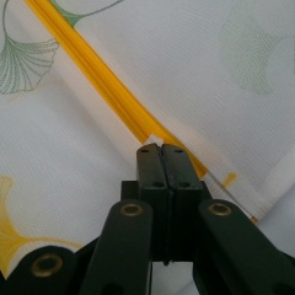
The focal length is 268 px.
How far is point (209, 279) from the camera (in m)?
0.07
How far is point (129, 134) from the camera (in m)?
0.12
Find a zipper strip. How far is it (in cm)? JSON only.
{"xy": [105, 84], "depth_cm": 13.7}
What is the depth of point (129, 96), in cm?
13.6
